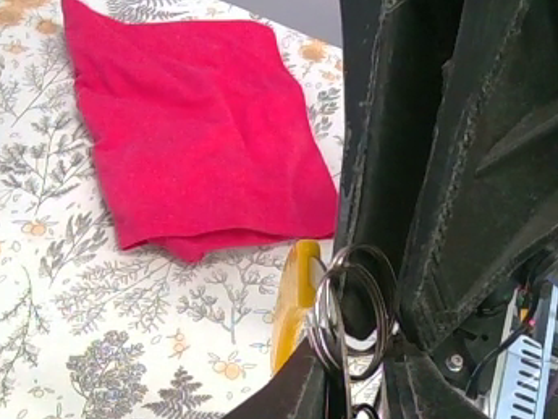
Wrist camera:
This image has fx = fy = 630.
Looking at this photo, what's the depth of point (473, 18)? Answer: Approximately 0.118 meters.
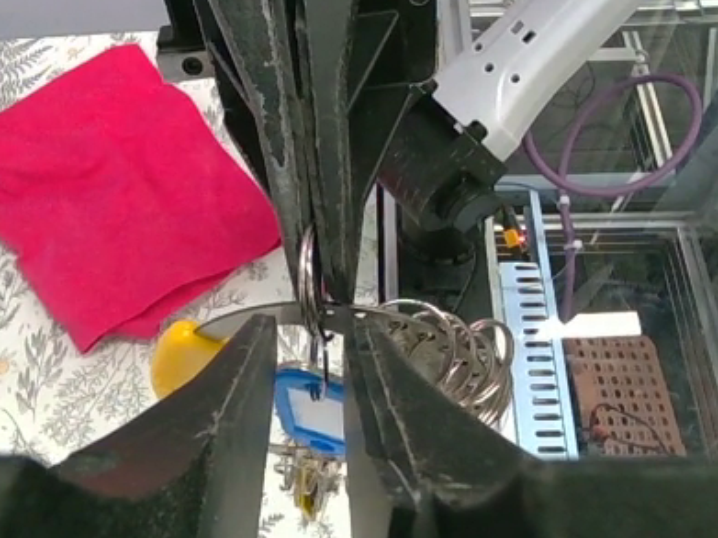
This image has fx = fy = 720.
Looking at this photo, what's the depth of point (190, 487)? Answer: Approximately 0.062 meters.
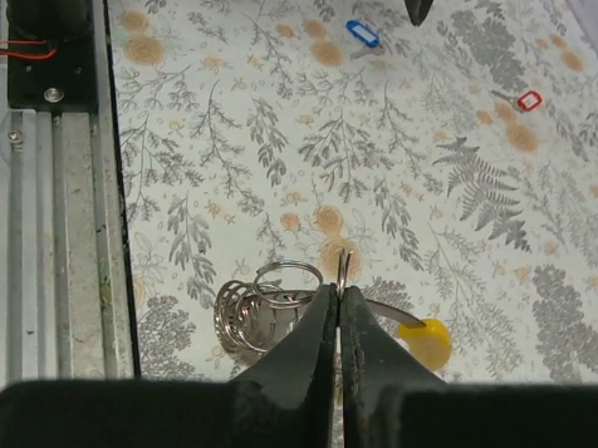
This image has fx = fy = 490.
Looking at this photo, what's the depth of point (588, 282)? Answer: Approximately 0.519 meters.
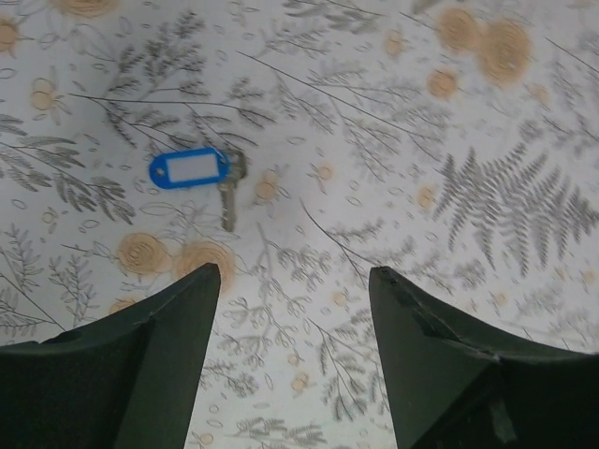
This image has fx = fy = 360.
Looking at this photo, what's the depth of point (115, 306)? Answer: Approximately 0.228 meters.
